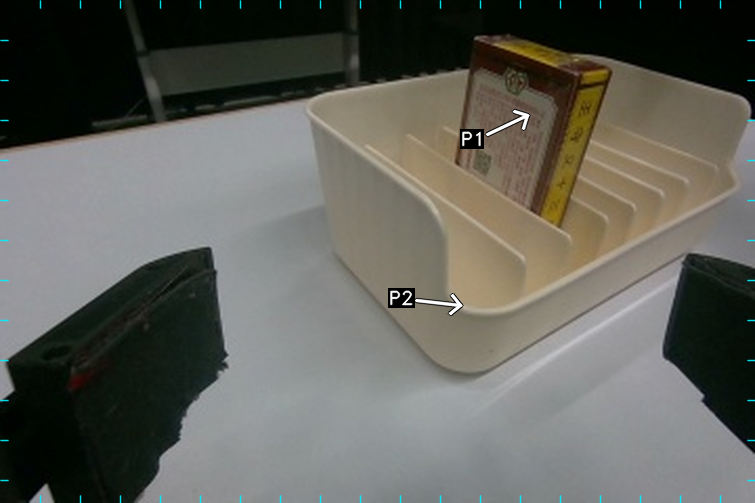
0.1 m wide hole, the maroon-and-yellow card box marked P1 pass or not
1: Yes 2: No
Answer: 1: Yes
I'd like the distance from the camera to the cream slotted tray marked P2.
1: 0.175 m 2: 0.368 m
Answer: 1: 0.175 m
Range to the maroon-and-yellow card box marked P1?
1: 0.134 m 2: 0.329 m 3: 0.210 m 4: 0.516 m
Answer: 3: 0.210 m
